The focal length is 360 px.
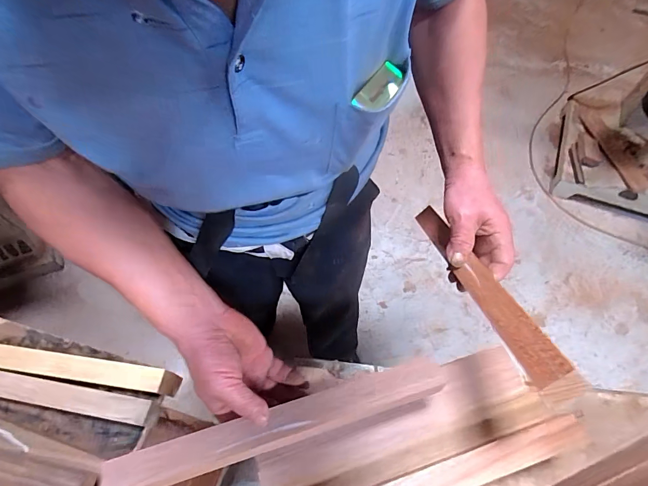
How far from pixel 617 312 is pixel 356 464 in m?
1.353

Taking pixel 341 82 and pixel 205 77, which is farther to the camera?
pixel 341 82

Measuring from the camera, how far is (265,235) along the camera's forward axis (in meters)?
0.419

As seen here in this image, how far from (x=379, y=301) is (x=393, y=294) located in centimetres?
6.2

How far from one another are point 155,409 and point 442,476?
365mm

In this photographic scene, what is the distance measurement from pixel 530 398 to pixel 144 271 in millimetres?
454

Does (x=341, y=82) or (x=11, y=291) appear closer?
(x=341, y=82)

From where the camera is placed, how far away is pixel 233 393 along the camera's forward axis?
33.5cm

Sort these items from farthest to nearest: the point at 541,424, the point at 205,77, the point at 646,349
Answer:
1. the point at 646,349
2. the point at 541,424
3. the point at 205,77

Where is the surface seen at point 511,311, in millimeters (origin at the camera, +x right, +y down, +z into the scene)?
(169, 62, 328)

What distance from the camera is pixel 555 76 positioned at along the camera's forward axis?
6.322ft

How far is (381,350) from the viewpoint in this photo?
1225mm

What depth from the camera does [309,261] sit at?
1.698 ft

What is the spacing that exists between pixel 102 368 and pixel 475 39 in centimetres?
63.3

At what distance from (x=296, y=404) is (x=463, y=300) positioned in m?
1.085

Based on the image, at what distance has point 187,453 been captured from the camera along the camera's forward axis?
33.7 cm

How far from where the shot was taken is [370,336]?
1249 mm

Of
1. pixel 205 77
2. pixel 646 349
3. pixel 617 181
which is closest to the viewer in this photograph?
pixel 205 77

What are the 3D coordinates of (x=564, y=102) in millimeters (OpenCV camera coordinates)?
(1181, -694, 1786)

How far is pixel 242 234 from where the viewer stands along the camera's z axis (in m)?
0.407

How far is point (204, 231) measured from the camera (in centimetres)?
37.6

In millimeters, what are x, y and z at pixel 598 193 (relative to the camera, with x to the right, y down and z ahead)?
(1109, -200, 1465)
